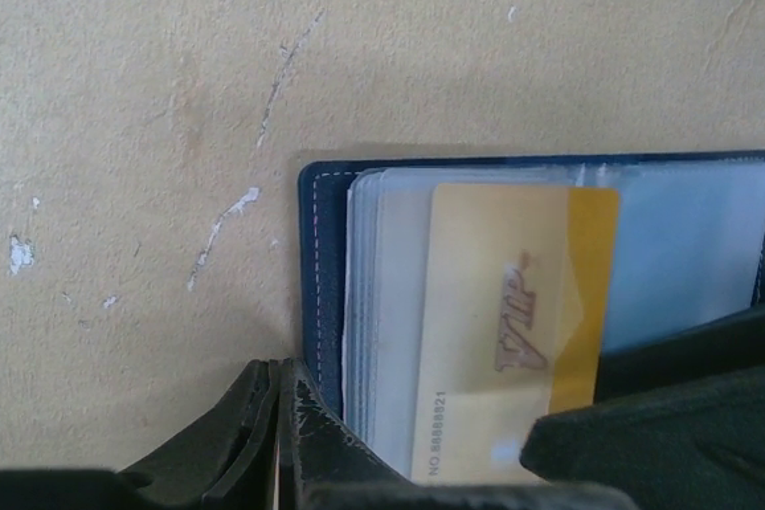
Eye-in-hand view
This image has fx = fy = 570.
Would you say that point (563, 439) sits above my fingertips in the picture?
No
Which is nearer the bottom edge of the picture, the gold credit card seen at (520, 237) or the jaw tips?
The jaw tips
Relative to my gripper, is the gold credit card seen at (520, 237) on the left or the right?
Right
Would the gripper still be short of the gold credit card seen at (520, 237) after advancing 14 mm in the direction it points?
Yes
